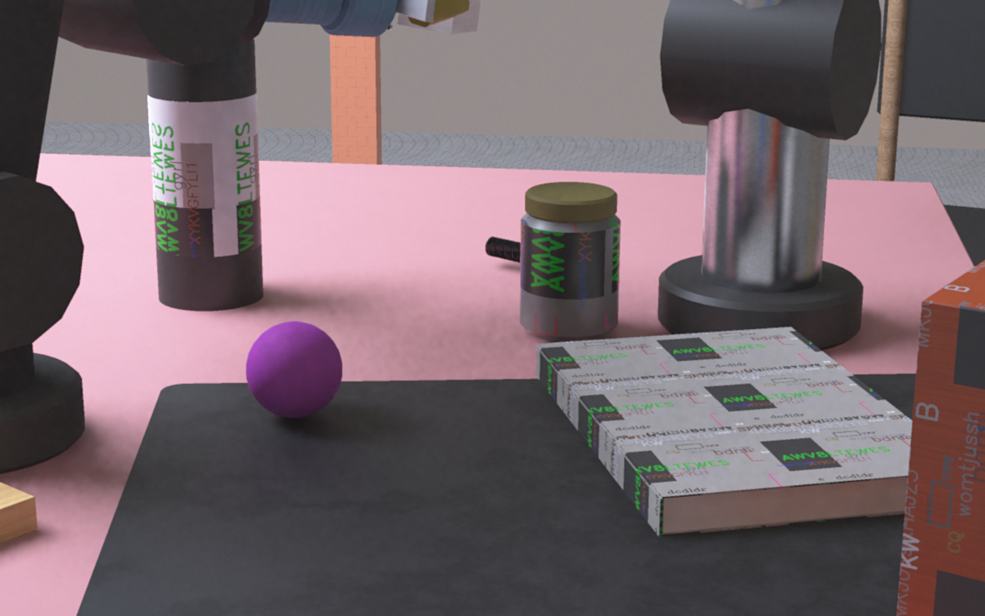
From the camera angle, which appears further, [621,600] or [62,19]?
[62,19]

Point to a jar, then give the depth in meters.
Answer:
(569, 261), 1.152 meters

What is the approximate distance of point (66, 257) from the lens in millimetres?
957

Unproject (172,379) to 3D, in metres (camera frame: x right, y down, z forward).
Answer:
(-0.202, 0.045, 1.098)

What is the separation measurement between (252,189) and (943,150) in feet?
14.410

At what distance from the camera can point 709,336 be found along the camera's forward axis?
43.84 inches

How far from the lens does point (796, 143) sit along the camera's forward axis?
113.9 centimetres

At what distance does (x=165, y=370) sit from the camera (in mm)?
1115

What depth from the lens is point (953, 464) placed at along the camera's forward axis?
74.0cm

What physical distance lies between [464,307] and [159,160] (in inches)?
9.39

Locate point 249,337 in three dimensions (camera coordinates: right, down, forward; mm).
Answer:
(-165, 20, 1182)

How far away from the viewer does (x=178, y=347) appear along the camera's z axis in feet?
3.807

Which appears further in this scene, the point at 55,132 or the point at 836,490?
the point at 55,132

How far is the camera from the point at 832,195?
1592 mm

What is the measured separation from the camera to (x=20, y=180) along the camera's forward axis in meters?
0.926

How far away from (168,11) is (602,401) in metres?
0.344

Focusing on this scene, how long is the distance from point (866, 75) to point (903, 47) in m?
1.527

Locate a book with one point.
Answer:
(732, 428)

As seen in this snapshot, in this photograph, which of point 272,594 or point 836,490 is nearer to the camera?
point 272,594
